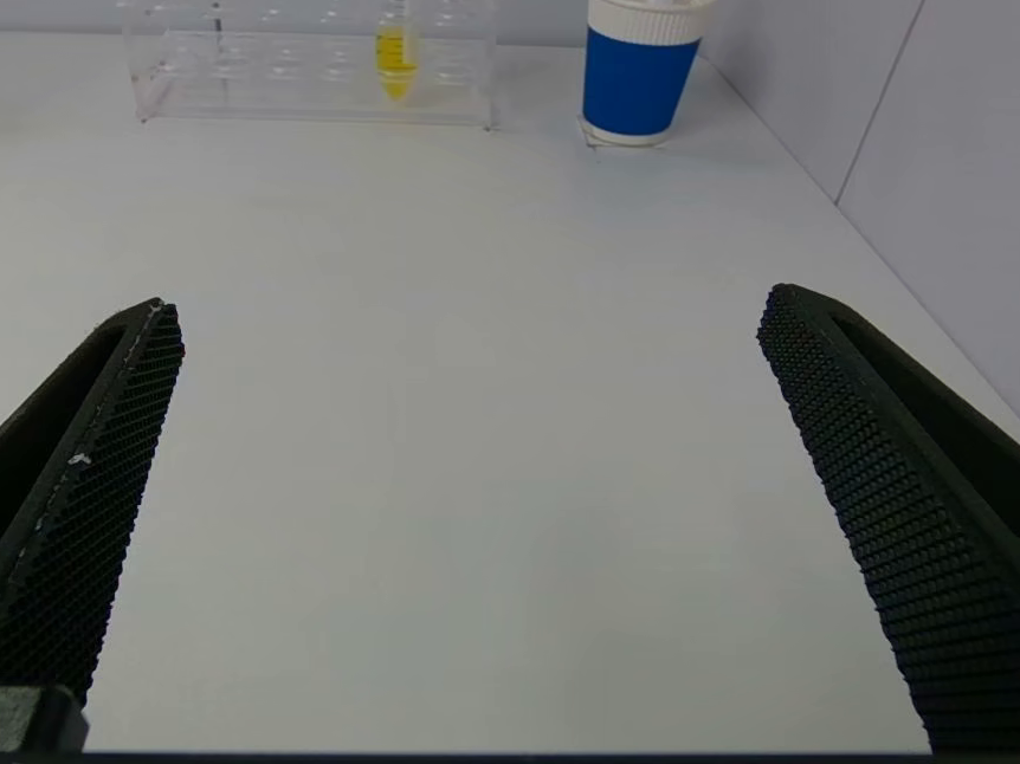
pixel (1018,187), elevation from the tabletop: 7 centimetres
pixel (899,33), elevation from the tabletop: 10 centimetres
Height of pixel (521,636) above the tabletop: 0 centimetres
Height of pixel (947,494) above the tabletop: 15 centimetres
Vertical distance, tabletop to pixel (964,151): 7 centimetres
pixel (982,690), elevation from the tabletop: 14 centimetres
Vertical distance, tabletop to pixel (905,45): 9 centimetres
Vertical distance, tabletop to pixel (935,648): 14 centimetres
